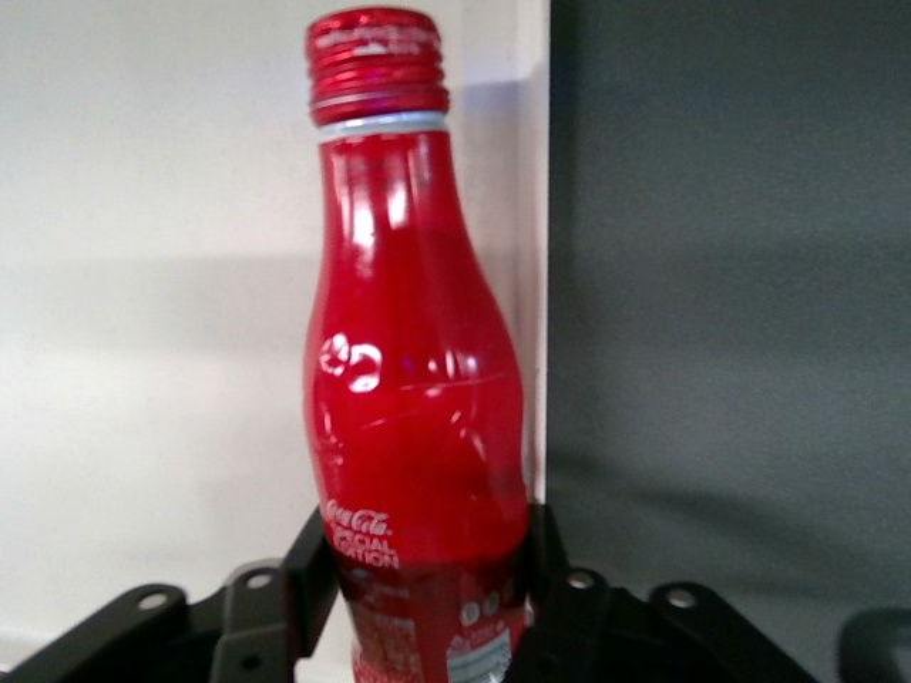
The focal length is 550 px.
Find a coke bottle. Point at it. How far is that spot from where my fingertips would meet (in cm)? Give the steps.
Where the fingertips would meet: pixel (427, 530), depth ≈ 15.5 cm
Coke bottle: pixel (413, 429), depth ≈ 11.4 cm
Ahead = object depth - fingertip depth = 11.4 - 15.5 = -4.1 cm
Right of the fingertips ≈ 0.0 cm
Down from the fingertips ≈ -3.5 cm
Total distance = sqrt(ahead^2 + right^2 + down^2) = sqrt((-4.1)^2 + 0.0^2 + (-3.5)^2) = 5.4 cm
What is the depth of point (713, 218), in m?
0.155
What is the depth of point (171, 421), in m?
0.203
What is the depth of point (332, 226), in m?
0.115
